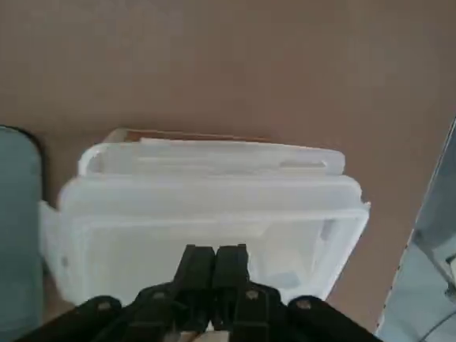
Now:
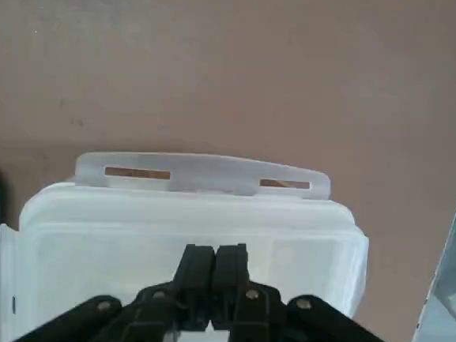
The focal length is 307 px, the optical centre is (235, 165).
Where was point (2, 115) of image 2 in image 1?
[36, 88]
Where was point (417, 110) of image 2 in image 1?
[402, 76]
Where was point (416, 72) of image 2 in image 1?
[402, 41]
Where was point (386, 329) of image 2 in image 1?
[370, 271]
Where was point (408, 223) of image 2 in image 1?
[392, 179]
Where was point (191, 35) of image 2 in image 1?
[198, 11]
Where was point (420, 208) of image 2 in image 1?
[403, 165]
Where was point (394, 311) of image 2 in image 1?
[378, 256]
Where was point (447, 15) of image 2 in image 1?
out of view
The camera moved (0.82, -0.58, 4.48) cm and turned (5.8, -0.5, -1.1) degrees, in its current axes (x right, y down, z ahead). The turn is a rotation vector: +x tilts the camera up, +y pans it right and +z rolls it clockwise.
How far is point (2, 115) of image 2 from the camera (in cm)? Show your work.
Match in image 1: (36, 88)
Lens distortion: small
With the camera's turn undone = (36, 88) rotated by (-5.8, 0.5, 1.1) degrees = (45, 117)
Shift in x = 45 − 2 = 43 px
Pixels from centre = 45 − 235 = -190 px
Depth = (focal length × move right − pixels from centre × move ahead) ÷ shift = (307 × 0.82 − (-190) × 4.48) ÷ 43 = (251.74 − (-851.2)) ÷ 43 = 1102.94 ÷ 43 = 25.6 cm
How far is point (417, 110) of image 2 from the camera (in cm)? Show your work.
Match in image 1: (402, 76)
Lens distortion: small
With the camera's turn undone = (402, 76) rotated by (-5.8, 0.5, 1.1) degrees = (403, 112)
Shift in x = 403 − 417 = -14 px
Pixels from centre = 403 − 235 = 168 px
Depth = (focal length × move right − pixels from centre × move ahead) ÷ shift = (307 × 0.82 − 168 × 4.48) ÷ (-14) = (251.74 − 752.64) ÷ (-14) = -500.9 ÷ (-14) = 35.8 cm
